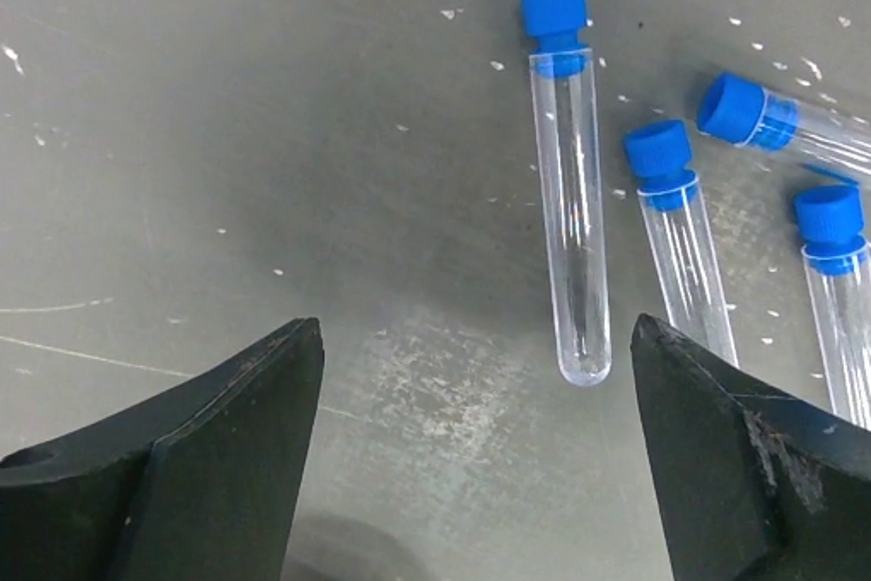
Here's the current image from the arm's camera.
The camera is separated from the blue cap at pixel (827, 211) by 14 centimetres.
